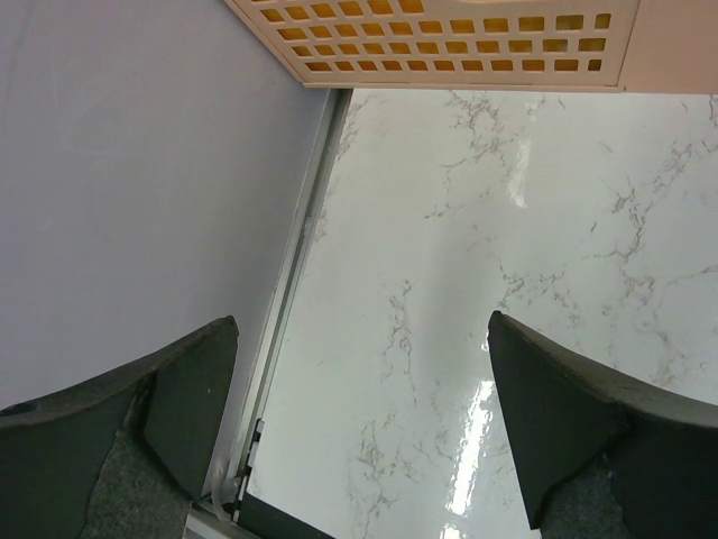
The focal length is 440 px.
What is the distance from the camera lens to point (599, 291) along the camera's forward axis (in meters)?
0.28

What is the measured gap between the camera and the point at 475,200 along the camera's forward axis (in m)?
0.32

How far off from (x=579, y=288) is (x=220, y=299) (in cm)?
27.0

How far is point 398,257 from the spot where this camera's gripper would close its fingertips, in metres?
0.19

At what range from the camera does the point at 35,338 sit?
238 millimetres

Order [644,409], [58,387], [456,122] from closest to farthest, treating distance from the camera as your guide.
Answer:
[644,409]
[58,387]
[456,122]

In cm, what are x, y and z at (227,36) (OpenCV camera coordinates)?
(-9.9, -16.8, 31.3)

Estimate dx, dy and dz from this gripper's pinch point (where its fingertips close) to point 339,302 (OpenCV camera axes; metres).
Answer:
(-0.019, 0.006, 0.200)

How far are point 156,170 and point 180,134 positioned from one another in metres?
0.03

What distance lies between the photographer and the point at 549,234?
0.30 m

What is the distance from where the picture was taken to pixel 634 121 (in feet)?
0.95

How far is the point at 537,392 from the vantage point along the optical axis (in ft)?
0.35

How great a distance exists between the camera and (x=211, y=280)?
0.35 meters

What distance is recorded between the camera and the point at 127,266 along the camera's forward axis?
280 mm

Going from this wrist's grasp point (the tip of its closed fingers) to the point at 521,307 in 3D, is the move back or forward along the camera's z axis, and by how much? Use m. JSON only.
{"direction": "forward", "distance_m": 0.148}

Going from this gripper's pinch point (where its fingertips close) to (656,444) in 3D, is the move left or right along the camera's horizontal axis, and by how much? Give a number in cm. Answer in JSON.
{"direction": "right", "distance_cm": 4.4}

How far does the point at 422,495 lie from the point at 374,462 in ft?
0.13

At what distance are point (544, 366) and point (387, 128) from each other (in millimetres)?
292

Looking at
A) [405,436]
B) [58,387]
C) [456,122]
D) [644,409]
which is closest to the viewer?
[644,409]

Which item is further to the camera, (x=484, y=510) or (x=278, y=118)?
(x=278, y=118)

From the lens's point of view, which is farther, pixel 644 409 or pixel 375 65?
pixel 375 65

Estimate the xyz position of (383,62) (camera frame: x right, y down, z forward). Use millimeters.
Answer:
(13, -158, 331)

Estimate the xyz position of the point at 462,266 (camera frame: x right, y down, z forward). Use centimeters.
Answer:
(7.0, -0.3, 31.7)

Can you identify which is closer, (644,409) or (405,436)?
(644,409)

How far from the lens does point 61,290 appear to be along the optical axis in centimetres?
24.5

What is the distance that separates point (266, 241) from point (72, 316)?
0.17m

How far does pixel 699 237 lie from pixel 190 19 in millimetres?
349
